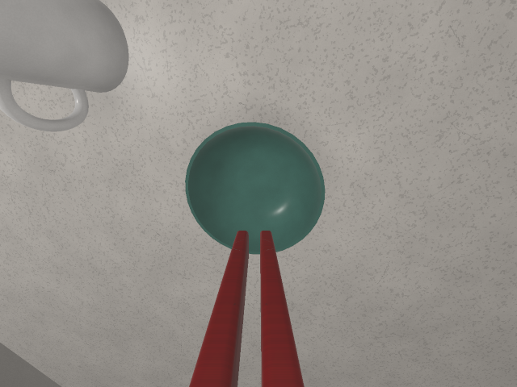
how much to move the arm left or right and up or down so it lines up with the mug
I need it in mm. Answer: 140 millimeters to the left, 114 millimeters up
Say how far the tool tip is from the bowl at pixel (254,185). I need it in mm. Answer: 119 millimeters
Work out how far left or right the spot at pixel (39,205) is from the claw. I need it in mm. Answer: 307 millimeters to the left
alignment move for the spot at pixel (485,379)? I need it in mm. Answer: 331 millimeters to the right, 281 millimeters down
if the hand moves 80 millimeters straight ahead, does it still fall short of the mug
Return a boolean. Answer: false
Range to the spot at pixel (39,205)? I need it in mm. Answer: 279 millimeters
